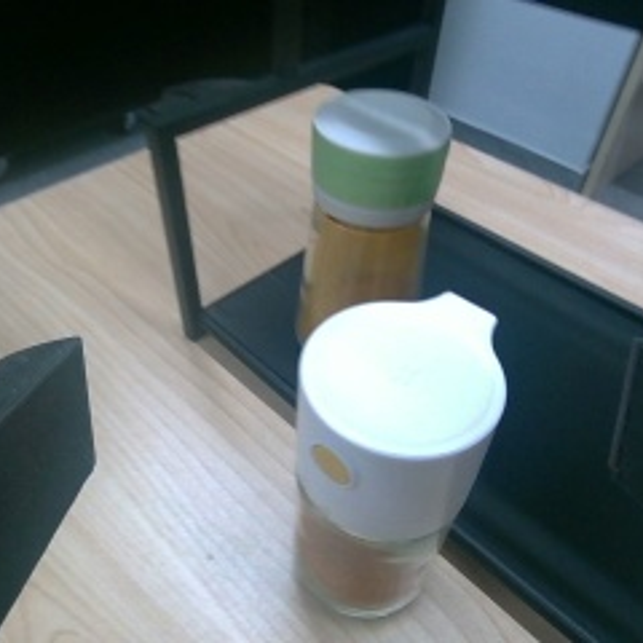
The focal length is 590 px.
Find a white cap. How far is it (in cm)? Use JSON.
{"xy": [400, 408], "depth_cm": 17.5}
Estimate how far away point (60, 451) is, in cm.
8.4
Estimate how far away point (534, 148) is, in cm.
168.2
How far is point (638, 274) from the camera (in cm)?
42.9
